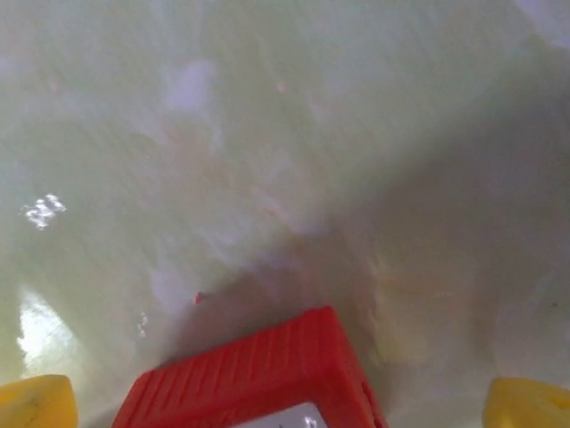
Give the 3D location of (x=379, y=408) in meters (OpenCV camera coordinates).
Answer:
(0.020, 0.042, 0.100)

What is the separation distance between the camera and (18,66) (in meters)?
0.081

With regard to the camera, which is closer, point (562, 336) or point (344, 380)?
point (344, 380)

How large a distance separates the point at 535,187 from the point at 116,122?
0.082m

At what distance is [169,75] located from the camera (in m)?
0.083

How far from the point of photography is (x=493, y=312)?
10.0cm

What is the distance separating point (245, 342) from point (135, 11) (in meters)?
0.065

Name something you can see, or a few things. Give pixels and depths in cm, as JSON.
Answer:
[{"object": "smaller red padlock", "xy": [261, 415], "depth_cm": 7.7}]

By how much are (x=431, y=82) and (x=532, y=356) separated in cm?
6.5

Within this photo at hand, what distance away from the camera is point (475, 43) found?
3.38 inches

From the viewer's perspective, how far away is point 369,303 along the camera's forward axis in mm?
97

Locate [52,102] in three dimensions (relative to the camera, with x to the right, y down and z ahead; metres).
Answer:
(-0.042, -0.020, 0.083)

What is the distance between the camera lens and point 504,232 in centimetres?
9.6

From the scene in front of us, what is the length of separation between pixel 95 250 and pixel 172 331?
0.075 ft

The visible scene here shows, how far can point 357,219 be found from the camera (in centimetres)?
9.2

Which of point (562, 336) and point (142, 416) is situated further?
point (562, 336)

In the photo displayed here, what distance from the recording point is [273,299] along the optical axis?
0.311 ft
